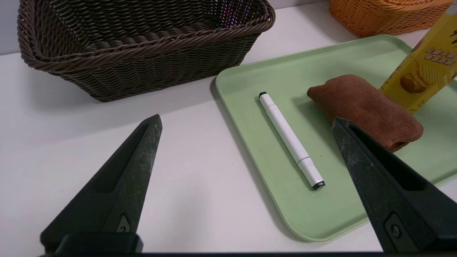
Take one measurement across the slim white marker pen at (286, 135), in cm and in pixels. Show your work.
Real size ≈ 14.9 cm
Endpoints: (259, 94), (321, 187)
Apparent size = √((321 − 259)² + (187 − 94)²) = 112 px
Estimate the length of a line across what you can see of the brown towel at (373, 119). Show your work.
Real size ≈ 12.1 cm
Endpoints: (324, 84), (407, 144)
Apparent size = √((407 − 324)² + (144 − 84)²) = 102 px
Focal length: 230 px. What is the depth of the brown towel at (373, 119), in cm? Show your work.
Depth = focal length × real size / apparent size = 230 × 12.1 / 102 = 27.3 cm
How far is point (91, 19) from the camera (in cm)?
36.3
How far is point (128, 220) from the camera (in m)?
0.079
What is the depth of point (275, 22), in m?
0.475
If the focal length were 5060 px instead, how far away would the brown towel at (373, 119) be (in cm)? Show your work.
Depth = focal length × real size / apparent size = 5060 × 12.1 / 102 = 600.3 cm
